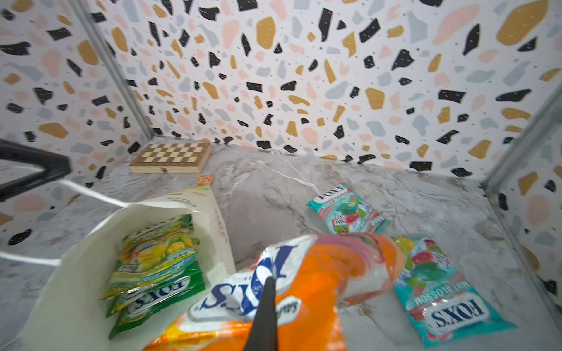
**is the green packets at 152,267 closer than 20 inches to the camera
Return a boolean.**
True

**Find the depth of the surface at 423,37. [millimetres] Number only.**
411

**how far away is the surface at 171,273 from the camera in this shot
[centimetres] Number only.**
33.1

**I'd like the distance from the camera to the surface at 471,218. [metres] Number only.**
0.452

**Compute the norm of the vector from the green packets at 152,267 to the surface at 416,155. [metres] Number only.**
0.685

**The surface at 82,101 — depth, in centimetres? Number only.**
64.4

